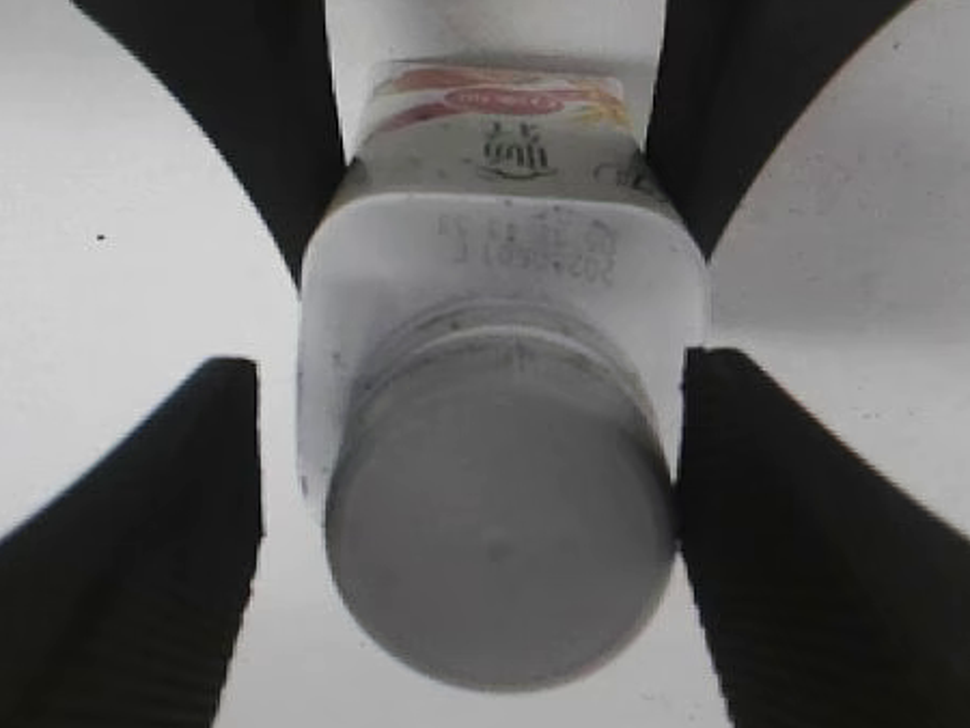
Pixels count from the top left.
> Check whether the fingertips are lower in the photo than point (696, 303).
yes
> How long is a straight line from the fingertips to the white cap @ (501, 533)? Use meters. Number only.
0.011
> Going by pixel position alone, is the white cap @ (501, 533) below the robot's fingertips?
yes
